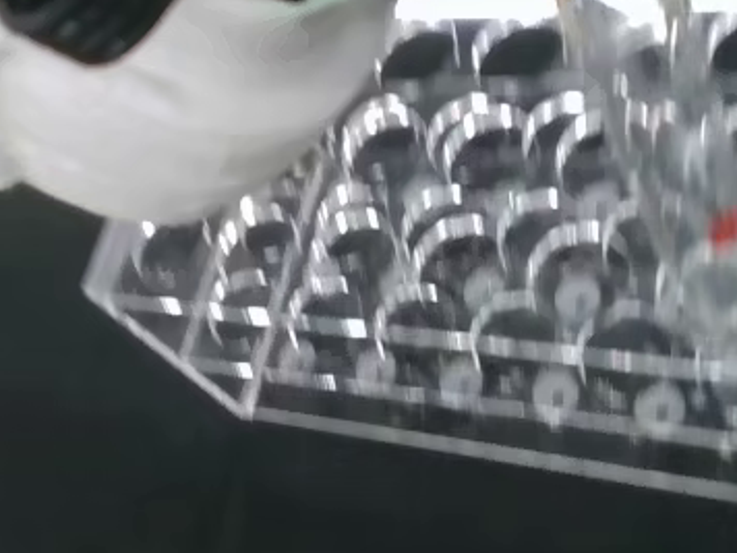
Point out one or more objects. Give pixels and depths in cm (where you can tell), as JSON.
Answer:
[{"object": "rack", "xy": [499, 330], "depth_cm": 30.2}, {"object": "tube", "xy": [665, 121]}]

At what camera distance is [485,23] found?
0.28 m

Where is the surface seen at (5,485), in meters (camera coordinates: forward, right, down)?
(0.360, -0.104, 0.060)

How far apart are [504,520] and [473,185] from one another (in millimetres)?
80

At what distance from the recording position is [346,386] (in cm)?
32.2

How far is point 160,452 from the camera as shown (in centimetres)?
34.2

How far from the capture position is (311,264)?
0.32m

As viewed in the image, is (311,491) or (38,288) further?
(38,288)

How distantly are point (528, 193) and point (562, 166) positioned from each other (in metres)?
0.01

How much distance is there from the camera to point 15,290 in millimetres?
392

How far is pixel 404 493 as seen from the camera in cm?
30.8

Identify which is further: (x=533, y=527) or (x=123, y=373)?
(x=123, y=373)

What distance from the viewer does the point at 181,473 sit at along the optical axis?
33.6 cm

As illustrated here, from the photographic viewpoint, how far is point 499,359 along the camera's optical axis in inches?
12.03

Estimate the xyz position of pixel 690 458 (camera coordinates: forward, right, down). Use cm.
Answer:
(28.3, 6.9, 3.9)

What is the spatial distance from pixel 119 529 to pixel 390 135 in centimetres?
12.8

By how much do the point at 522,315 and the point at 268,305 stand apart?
0.06 metres

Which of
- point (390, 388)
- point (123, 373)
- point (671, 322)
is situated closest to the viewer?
point (671, 322)
